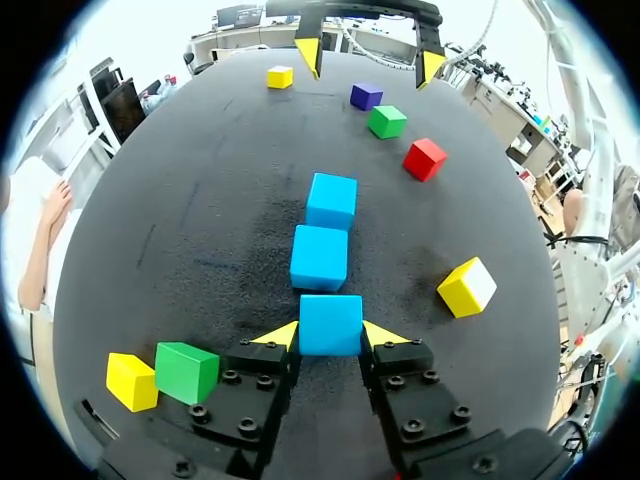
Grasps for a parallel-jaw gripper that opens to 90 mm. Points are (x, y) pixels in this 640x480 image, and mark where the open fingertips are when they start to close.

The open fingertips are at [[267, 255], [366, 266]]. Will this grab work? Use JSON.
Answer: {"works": true}

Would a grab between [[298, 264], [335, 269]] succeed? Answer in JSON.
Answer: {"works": false, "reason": "too_narrow"}

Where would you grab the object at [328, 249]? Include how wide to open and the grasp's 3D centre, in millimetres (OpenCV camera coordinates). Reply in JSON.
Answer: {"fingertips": [[277, 262], [356, 269]], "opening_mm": 53, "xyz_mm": [-8, 14, 137]}

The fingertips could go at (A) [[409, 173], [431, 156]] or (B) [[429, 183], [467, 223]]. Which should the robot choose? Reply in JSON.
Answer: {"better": "A", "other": "finger_hits_object"}

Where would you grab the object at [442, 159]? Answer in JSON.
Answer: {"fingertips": [[388, 156], [450, 172]]}

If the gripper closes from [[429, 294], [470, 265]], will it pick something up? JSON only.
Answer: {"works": true}

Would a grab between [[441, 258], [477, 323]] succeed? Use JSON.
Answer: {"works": true}

